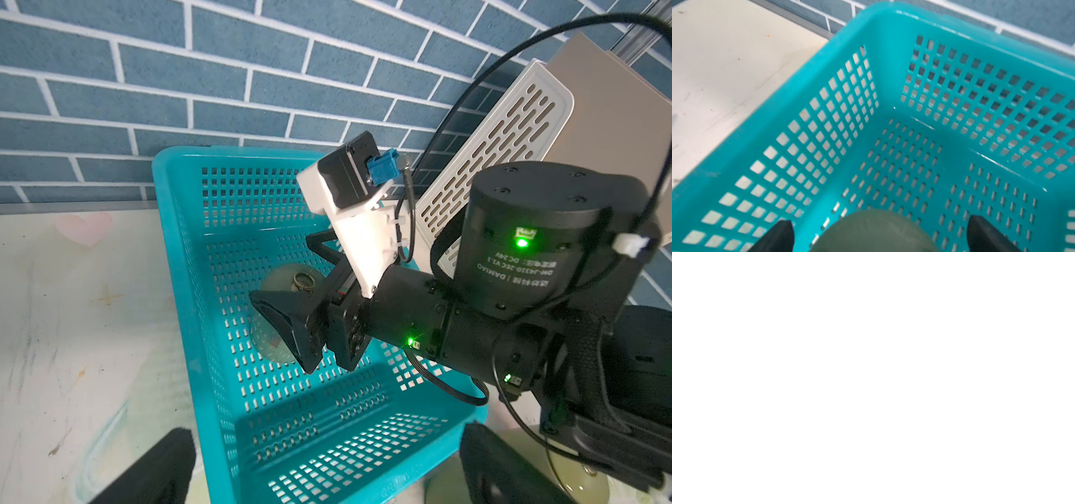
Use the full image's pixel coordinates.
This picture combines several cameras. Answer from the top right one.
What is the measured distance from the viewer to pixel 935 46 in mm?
174

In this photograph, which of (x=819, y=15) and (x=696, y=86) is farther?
(x=819, y=15)

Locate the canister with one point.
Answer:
(864, 247)

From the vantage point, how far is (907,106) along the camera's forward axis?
0.786 ft

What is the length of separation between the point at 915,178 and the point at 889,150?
0.039 meters

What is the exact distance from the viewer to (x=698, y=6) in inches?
14.08

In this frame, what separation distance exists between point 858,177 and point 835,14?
248 millimetres

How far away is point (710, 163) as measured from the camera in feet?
0.356

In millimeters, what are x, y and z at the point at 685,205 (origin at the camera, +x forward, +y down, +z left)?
(99, 36, 91)

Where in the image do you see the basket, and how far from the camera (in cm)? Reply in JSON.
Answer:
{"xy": [895, 17], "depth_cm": 17.3}

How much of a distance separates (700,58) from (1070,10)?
458mm

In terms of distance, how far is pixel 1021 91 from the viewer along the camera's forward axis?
166 millimetres

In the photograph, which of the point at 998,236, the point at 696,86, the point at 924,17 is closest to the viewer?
the point at 998,236

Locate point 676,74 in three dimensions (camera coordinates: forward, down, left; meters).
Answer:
(0.285, -0.071, 0.287)

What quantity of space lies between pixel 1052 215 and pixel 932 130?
0.137 m

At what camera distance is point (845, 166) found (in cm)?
21.8

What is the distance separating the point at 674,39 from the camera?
318 millimetres

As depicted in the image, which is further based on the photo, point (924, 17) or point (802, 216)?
point (802, 216)

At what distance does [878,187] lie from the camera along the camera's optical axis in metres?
0.212
